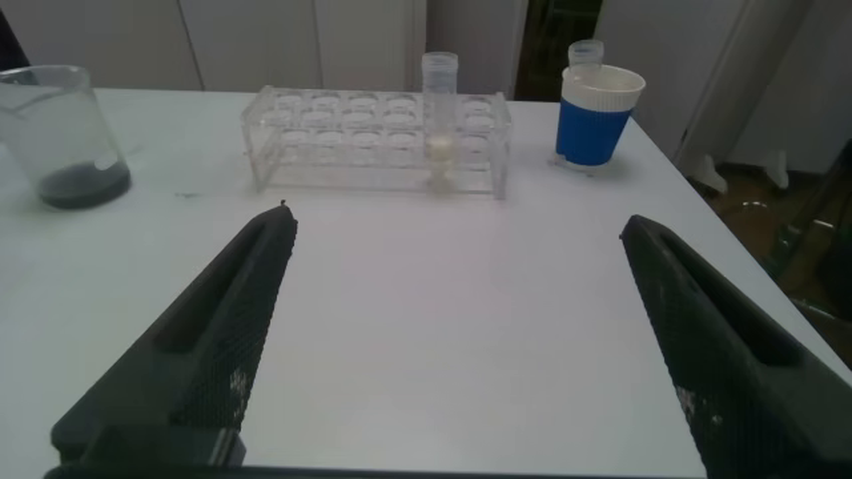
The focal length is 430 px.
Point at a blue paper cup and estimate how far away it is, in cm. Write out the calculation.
Pixel: (602, 92)
Endpoints: (595, 167), (605, 66)
Apparent span = sqrt((605 - 595)**2 + (167 - 66)**2) = 101 px
Real span ~ 9.9 cm
Depth = focal length * real span / apparent span = 430 * 9.9 / 101 = 42.1 cm
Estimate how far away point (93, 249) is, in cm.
34.5
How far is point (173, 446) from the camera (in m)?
0.062
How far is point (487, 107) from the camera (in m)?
0.415
